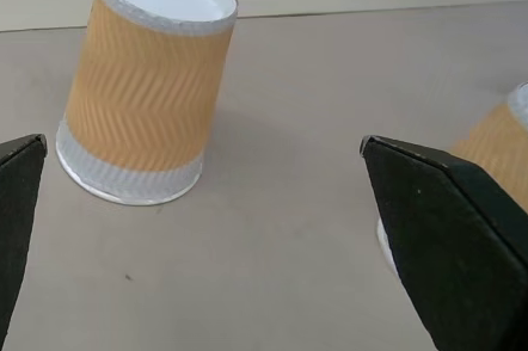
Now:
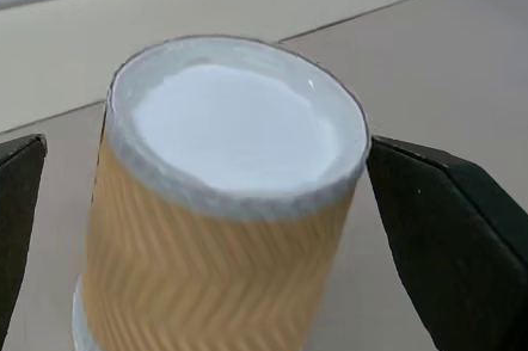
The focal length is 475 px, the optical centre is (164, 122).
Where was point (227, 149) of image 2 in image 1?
[158, 6]
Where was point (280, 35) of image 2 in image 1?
[256, 12]
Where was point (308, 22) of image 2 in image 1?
[279, 10]
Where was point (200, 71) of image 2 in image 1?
out of view
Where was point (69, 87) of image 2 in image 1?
[84, 13]
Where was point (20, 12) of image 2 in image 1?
out of view
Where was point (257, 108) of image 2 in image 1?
out of view
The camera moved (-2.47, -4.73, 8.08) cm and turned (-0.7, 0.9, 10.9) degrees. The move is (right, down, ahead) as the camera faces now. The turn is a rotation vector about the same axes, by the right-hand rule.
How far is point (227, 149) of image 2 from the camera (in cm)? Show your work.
Same point in image 1: (158, 6)
Lens distortion: small
Without the rotation = (158, 6) rotated by (0.7, -0.9, -10.9) degrees = (128, 4)
Disparity in y = 4 - 149 = -145 px
Pixels from centre = 4 - 122 = -118 px
Depth = (focal length * move down - pixels from centre * move ahead) / disparity = (475 * (-4.73) - (-118) * 8.08) / (-145) = (-2246.75 - (-953.44)) / (-145) = -1293.31 / (-145) = 8.9 cm
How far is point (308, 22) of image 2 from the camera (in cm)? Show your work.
Same point in image 1: (279, 10)
Lens distortion: small
Without the rotation = (279, 10) rotated by (0.7, -0.9, -10.9) degrees = (248, -15)
Disparity in x = 248 - 308 = -60 px
Pixels from centre = 248 - 164 = 84 px
Depth = (focal length * move right - pixels from centre * move ahead) / disparity = (475 * (-2.47) - 84 * 8.08) / (-60) = (-1173.25 - 678.72) / (-60) = -1851.97 / (-60) = 30.9 cm
